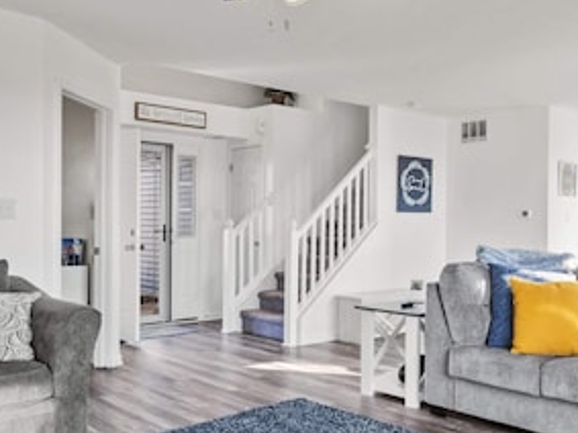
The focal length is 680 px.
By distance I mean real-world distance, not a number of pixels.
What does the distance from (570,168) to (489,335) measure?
4274 millimetres

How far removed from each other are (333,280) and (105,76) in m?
2.79

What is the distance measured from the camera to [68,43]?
4824mm

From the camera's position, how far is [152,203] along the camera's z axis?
7.70 metres

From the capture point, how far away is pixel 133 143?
687 centimetres

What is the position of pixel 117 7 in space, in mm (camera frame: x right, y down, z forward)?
(-993, -1230, 4161)

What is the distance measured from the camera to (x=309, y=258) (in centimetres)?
691

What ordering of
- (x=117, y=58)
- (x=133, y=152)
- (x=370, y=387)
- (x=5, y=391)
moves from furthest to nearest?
(x=133, y=152) > (x=117, y=58) > (x=370, y=387) > (x=5, y=391)

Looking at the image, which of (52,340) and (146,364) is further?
(146,364)

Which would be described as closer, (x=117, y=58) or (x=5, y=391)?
(x=5, y=391)

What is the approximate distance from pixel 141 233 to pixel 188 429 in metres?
4.19

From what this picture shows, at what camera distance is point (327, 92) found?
677 cm

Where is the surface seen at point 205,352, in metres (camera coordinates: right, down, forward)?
(-0.71, 1.19, 5.97)

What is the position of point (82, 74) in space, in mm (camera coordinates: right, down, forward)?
(-1450, -1008, 5053)

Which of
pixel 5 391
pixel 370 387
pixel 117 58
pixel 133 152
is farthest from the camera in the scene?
pixel 133 152

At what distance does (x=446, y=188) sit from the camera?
7969 mm

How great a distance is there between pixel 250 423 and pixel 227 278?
130 inches

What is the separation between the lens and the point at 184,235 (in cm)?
771

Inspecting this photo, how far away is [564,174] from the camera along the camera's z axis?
7265 millimetres

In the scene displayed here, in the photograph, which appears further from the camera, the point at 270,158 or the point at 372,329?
the point at 270,158

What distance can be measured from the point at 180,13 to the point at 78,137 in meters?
3.12

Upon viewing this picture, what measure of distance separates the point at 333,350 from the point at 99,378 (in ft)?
6.83

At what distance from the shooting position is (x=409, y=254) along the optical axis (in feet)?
24.6
